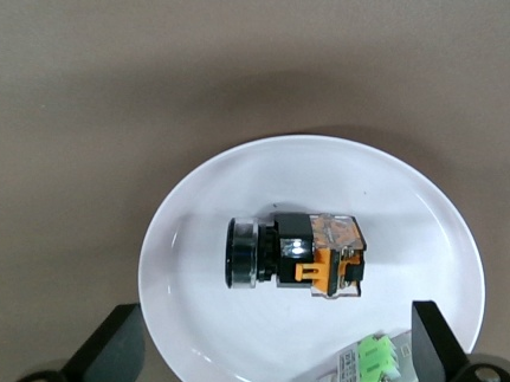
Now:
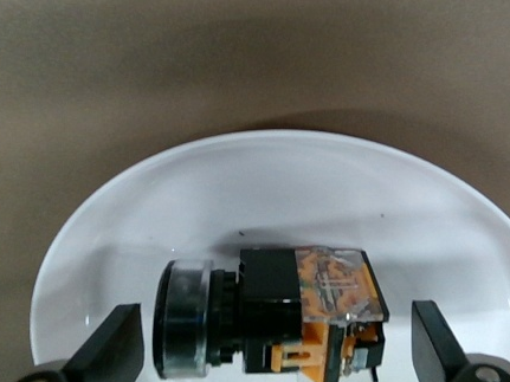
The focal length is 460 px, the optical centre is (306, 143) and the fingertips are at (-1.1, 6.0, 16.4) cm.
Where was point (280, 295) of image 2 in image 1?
[300, 236]
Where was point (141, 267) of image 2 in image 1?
[209, 228]
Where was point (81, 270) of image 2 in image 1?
[171, 229]
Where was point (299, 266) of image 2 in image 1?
[312, 223]
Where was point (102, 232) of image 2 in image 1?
[187, 203]
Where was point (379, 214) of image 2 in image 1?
[363, 192]
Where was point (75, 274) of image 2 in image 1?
[167, 232]
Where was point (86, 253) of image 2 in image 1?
[174, 219]
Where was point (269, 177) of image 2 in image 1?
[293, 166]
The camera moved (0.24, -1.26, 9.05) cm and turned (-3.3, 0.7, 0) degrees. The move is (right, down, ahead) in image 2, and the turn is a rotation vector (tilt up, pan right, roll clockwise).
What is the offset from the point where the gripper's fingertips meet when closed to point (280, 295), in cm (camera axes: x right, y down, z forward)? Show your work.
Match in image 1: (300, 236)
Lens distortion: small
Without the rotation = (300, 236) rotated by (3.3, -0.7, 0) degrees = (294, 209)
Parallax in y = 209 - 295 = -86 px
Pixels from centre = 209 - 143 = 66 px
Depth = (focal length * move down - pixels from centre * move ahead) / parallax = (460 * (-1.26) - 66 * 9.05) / (-86) = (-579.6 - 597.3) / (-86) = -1176.9 / (-86) = 13.7 cm
Right of the camera = (x - centre x) * depth / focal length = (280 - 306) * 13.7 / 460 = -0.8 cm
Down from the camera = (y - centre y) * depth / focal length = (295 - 143) * 13.7 / 460 = 4.5 cm
Offset = (right, down, depth) - fingertips = (-0.8, 4.5, 13.7) - (-1.1, 6.0, 16.4) = (0.3, -1.5, -2.7) cm
Would closing now pinch that exact spot? maybe
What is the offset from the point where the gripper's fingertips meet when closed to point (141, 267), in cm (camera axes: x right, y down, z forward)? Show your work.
Match in image 1: (209, 228)
Lens distortion: small
Without the rotation = (209, 228) rotated by (3.3, -0.7, 0) degrees = (204, 201)
Parallax in y = 201 - 267 = -66 px
Pixels from centre = 201 - 143 = 58 px
Depth = (focal length * move down - pixels from centre * move ahead) / parallax = (460 * (-1.26) - 58 * 9.05) / (-66) = (-579.6 - 524.9) / (-66) = -1104.5 / (-66) = 16.7 cm
Right of the camera = (x - centre x) * depth / focal length = (141 - 306) * 16.7 / 460 = -6.0 cm
Down from the camera = (y - centre y) * depth / focal length = (267 - 143) * 16.7 / 460 = 4.5 cm
Offset = (right, down, depth) - fingertips = (-6.0, 4.5, 16.7) - (-1.1, 6.0, 16.4) = (-4.9, -1.5, 0.3) cm
Would closing now pinch that exact spot? maybe
